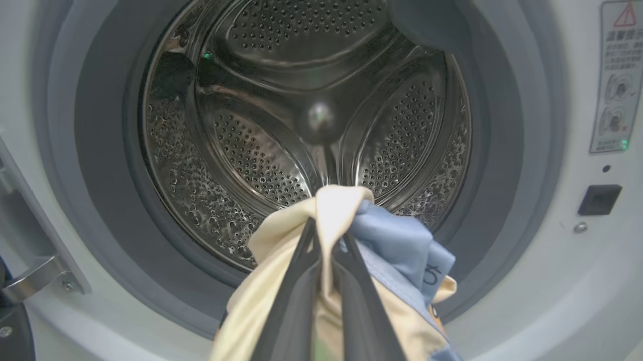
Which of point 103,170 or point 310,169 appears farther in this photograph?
point 310,169

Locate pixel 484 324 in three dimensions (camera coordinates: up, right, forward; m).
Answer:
(-0.110, 0.134, 0.198)

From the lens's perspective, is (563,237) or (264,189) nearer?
(563,237)

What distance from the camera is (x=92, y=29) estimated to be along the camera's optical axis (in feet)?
0.397

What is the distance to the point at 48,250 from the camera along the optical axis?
18.6cm

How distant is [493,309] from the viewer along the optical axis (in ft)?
0.633

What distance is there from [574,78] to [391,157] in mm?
417

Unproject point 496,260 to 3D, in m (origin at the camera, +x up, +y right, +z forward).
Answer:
(-0.051, 0.128, 0.178)

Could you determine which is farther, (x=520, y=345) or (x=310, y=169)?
(x=310, y=169)

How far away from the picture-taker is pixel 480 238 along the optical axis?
190 mm

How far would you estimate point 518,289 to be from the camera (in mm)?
182

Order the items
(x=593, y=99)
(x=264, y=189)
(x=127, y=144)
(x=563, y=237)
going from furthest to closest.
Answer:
(x=264, y=189)
(x=127, y=144)
(x=563, y=237)
(x=593, y=99)

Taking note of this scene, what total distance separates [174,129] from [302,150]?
9.56 inches

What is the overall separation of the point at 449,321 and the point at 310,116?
405 millimetres

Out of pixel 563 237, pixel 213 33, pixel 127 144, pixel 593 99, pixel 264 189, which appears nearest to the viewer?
pixel 593 99

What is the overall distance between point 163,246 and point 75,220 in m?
0.077

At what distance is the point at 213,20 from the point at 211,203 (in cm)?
33.8

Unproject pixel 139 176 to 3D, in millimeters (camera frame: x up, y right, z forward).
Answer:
(14, -167, 225)

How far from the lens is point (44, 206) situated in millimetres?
173

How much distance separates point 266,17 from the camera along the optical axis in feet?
1.460

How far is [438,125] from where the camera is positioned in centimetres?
49.2

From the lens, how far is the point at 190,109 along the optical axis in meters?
0.491

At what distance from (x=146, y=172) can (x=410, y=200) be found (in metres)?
0.471
